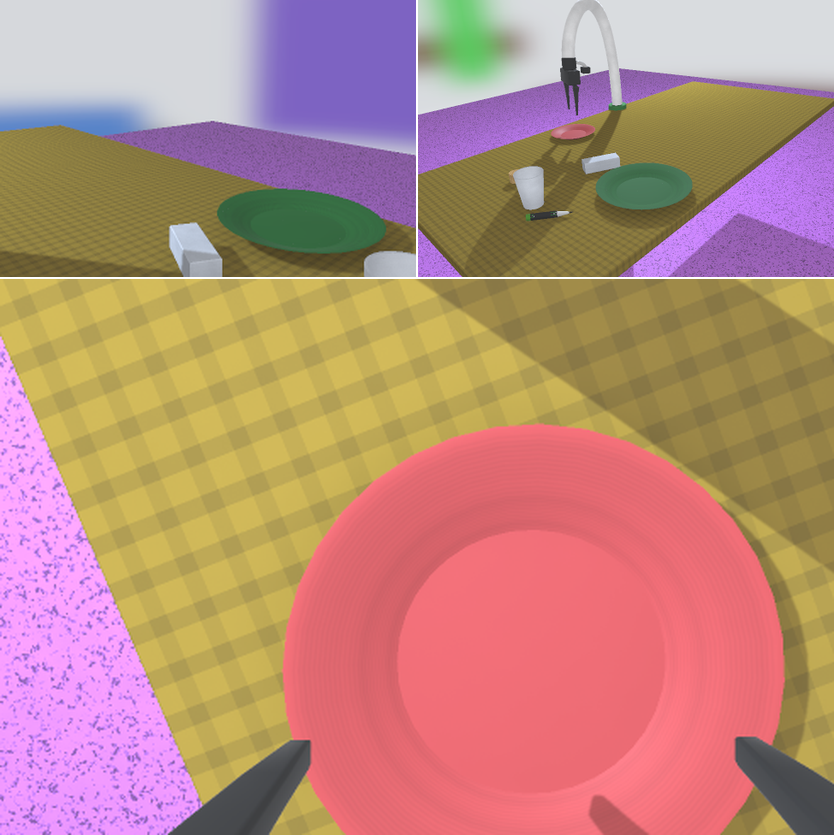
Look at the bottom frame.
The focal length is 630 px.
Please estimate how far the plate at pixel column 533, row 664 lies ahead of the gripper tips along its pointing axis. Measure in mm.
89 mm
